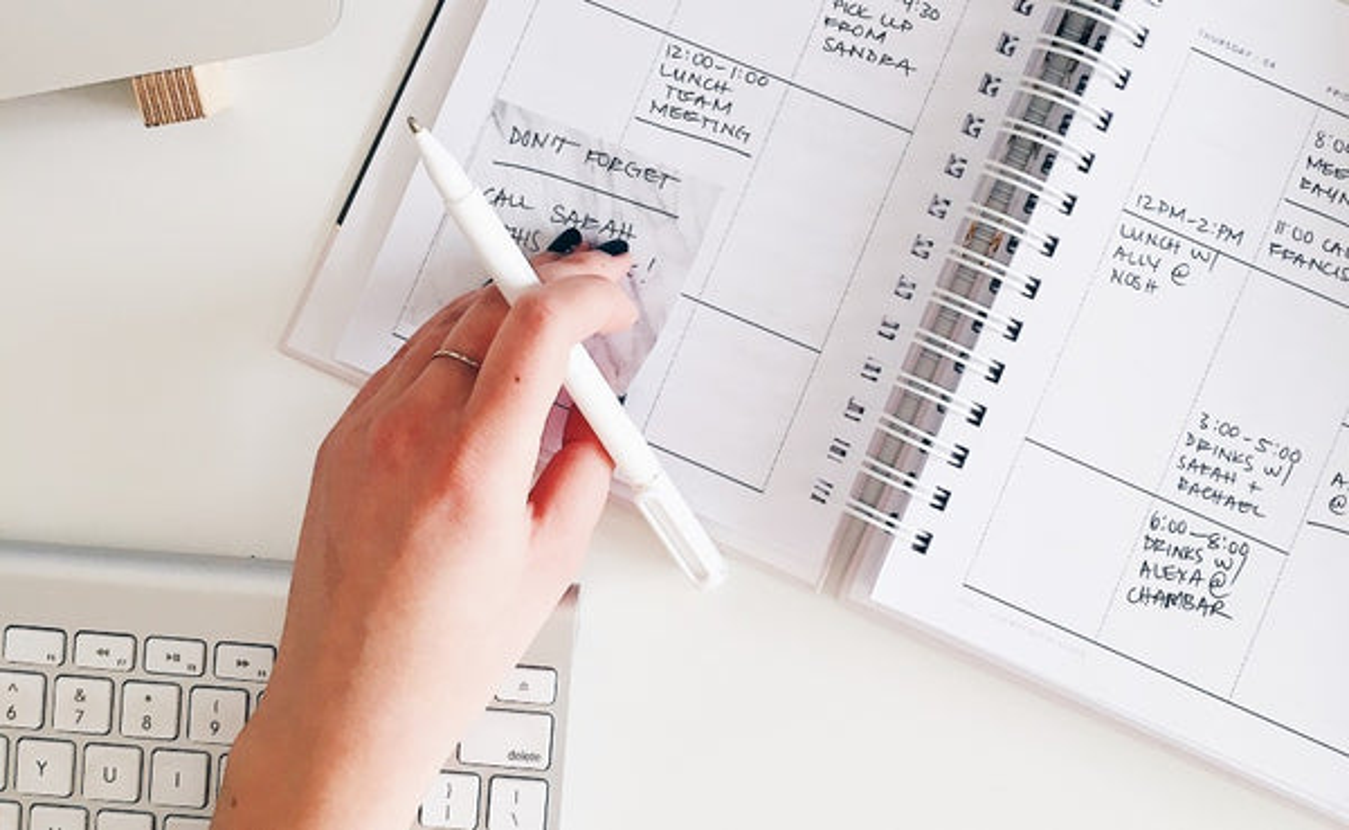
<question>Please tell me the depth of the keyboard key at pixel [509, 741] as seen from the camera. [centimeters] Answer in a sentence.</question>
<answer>The range from the camera to the keyboard key at pixel [509, 741] is 65.7 cm.</answer>
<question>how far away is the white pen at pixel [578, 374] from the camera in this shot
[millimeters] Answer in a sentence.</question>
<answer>The camera is separated from the white pen at pixel [578, 374] by 634 mm.</answer>
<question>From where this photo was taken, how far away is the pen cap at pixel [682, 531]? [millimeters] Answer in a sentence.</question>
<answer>The pen cap at pixel [682, 531] appears at a camera distance of 658 mm.</answer>
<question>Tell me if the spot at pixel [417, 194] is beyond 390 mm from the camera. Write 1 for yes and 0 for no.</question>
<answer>1</answer>
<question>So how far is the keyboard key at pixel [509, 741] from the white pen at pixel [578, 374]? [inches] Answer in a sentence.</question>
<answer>The segment joining the keyboard key at pixel [509, 741] and the white pen at pixel [578, 374] has a length of 4.1 in.</answer>
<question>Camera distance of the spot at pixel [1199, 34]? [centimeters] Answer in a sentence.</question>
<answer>Looking through the camera, the spot at pixel [1199, 34] is about 67.0 cm away.</answer>
